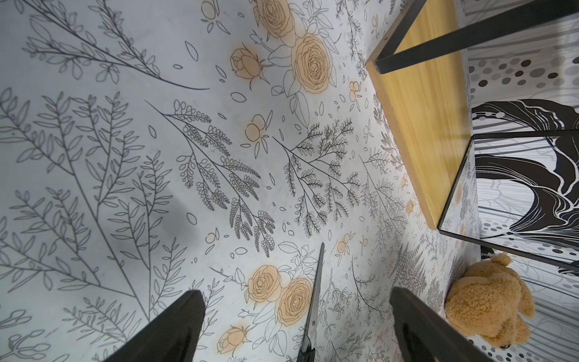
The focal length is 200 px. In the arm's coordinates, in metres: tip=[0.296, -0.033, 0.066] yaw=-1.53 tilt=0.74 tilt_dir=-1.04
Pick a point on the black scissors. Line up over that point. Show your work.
Black scissors: at (310, 341)
Where the gripper would land: (241, 251)
Offset right in the picture ~ 0.064 m
Offset up in the picture ~ -0.103 m
Picture right, in the arm's axes = (cos(yaw), sin(yaw)) = (cos(-1.53), sin(-1.53)) = (0.041, -0.999)
Picture up, in the arm's axes = (-sin(yaw), cos(yaw)) = (0.999, 0.041)
Move = offset right * picture right + offset up * picture up = 0.064 * (0.041, -0.999) + (-0.103) * (0.999, 0.041) = (-0.100, -0.068) m
Target = tip + move = (0.296, -0.033) + (-0.100, -0.068) = (0.196, -0.101) m
Distance to move = sqrt((-0.100)**2 + (-0.068)**2) = 0.121 m
Lined up already (within 0.02 m)? 0.121 >= 0.02, so no
